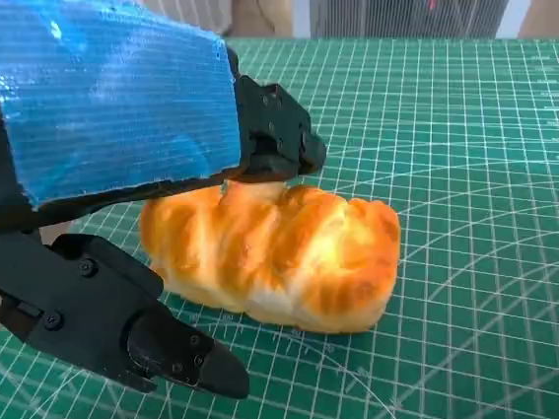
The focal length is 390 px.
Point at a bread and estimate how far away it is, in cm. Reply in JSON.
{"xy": [301, 256], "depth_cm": 13.9}
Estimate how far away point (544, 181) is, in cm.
19.4
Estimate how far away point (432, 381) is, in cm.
14.6
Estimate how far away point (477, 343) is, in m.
0.152
